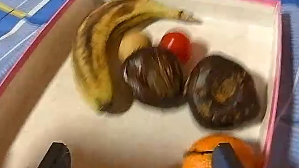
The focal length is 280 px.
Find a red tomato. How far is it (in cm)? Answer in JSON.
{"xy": [176, 44], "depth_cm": 20.1}
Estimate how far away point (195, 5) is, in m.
0.235
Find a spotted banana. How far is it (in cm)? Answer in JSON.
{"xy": [96, 51], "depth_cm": 20.3}
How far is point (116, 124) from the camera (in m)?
0.189
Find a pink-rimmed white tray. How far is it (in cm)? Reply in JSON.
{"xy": [276, 74], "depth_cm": 16.0}
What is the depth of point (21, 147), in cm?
18.9
